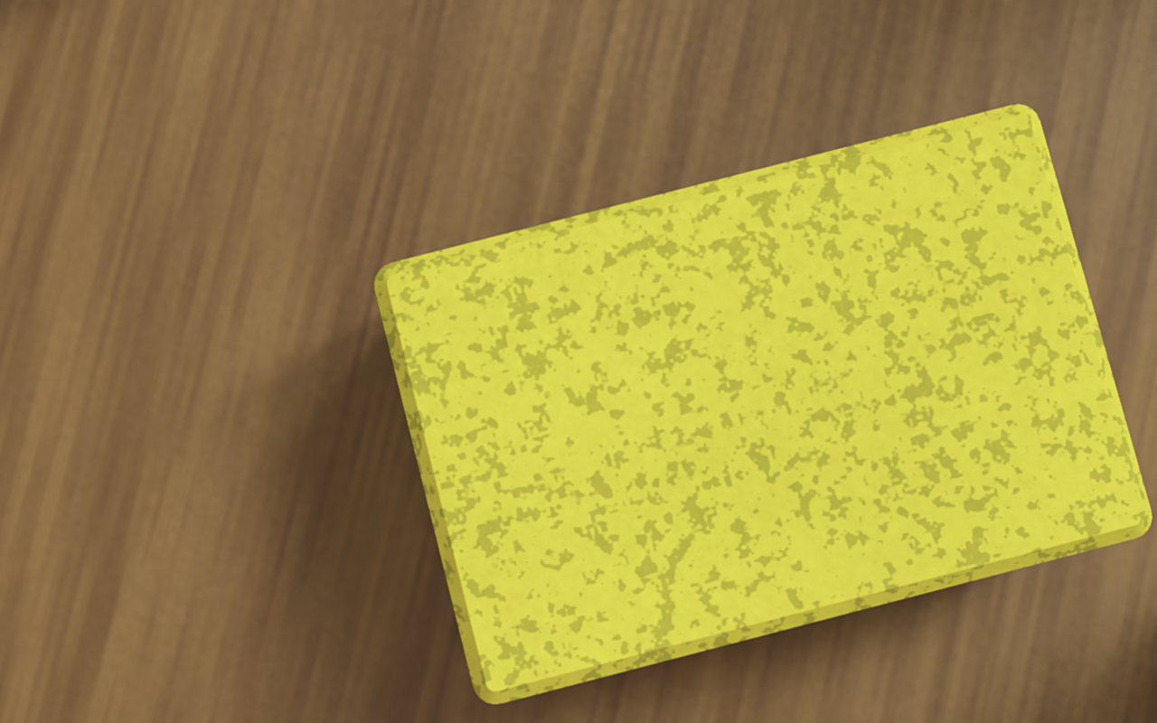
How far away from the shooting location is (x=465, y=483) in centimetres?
20.0

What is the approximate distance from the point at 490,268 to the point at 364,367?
46 millimetres

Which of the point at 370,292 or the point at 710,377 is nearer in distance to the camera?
the point at 710,377

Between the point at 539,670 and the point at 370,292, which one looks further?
the point at 370,292

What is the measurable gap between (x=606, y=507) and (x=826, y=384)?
3.4 cm

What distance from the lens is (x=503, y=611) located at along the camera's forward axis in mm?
199

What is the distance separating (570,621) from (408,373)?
40 millimetres

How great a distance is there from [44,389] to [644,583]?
10.7cm

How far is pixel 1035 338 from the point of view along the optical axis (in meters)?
0.202

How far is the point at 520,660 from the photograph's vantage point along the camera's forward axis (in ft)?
0.651

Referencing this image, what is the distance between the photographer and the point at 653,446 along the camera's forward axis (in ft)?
0.659

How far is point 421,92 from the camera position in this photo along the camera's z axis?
24.4 centimetres

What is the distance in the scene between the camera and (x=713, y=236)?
20.3 centimetres

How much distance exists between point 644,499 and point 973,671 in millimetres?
73

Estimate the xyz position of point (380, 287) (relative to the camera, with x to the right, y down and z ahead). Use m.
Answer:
(-0.027, -0.010, 0.203)

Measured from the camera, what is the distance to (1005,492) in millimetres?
200

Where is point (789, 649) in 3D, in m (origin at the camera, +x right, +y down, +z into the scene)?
(0.034, 0.046, 0.237)

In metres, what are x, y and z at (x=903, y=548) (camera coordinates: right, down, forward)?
(0.044, 0.025, 0.200)

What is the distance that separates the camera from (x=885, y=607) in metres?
0.237

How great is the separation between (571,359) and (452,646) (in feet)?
0.201

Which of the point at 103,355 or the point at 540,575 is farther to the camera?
the point at 103,355
